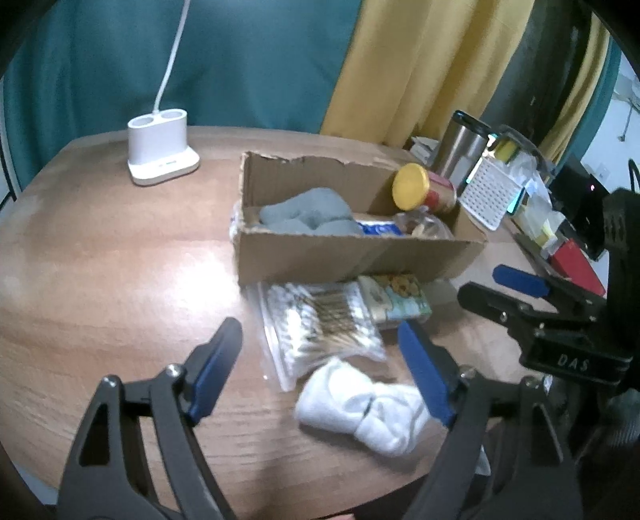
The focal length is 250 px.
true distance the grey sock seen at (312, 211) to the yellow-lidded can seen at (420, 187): 12.0 cm.
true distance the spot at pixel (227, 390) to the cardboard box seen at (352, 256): 13.3 cm.
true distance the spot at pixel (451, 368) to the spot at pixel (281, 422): 11.8 cm.
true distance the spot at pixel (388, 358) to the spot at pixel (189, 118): 53.1 cm.
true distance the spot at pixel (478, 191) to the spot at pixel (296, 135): 38.1 cm.
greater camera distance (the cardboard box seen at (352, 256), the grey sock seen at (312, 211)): The grey sock.
